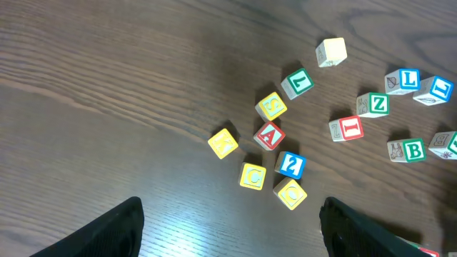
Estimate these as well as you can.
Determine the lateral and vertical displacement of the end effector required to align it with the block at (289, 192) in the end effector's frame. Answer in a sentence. The alignment correction needed for the block at (289, 192) in the end effector's frame is 78 mm right and 137 mm down.
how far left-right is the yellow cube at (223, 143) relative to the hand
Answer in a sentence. To line the gripper up with the yellow cube at (223, 143), it needs to move 9 mm left.
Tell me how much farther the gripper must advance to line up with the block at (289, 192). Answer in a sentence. Ignoring sideways offset, the block at (289, 192) is ahead of the fingertips along the gripper's axis by 166 mm.
